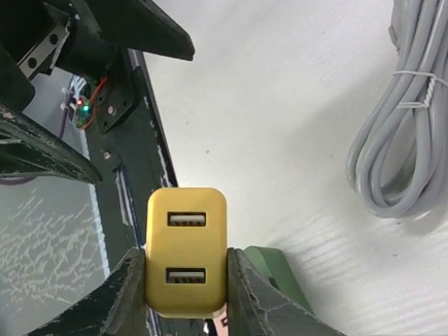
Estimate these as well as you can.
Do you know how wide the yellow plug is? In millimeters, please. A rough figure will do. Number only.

24

